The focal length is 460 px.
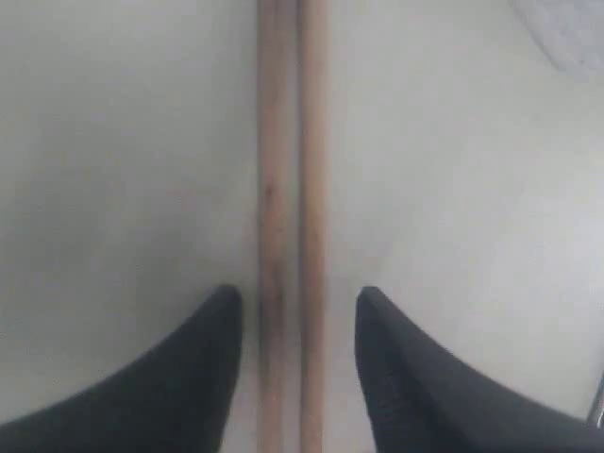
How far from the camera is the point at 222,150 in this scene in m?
0.119

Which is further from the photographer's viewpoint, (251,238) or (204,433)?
(251,238)

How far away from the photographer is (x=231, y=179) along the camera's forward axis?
12.2 centimetres

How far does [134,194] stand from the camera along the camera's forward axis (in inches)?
4.49

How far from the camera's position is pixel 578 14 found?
5.89 inches

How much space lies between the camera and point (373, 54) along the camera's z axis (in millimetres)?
128

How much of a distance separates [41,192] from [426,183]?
4.12 inches

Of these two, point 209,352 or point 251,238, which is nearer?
point 209,352

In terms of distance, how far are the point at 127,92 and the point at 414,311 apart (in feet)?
0.355

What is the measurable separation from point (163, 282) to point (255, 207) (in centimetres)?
3.1

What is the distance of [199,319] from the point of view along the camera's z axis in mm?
95

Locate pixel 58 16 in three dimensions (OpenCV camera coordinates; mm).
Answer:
(-52, -40, 100)

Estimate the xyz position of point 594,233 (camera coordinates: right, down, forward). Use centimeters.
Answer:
(10.9, 1.0, 17.4)

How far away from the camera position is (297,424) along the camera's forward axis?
5.76 inches

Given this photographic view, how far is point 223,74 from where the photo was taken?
11.5 centimetres

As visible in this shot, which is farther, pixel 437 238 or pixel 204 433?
pixel 437 238

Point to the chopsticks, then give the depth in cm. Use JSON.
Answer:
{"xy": [288, 142], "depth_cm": 12.5}

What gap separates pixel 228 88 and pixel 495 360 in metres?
0.134
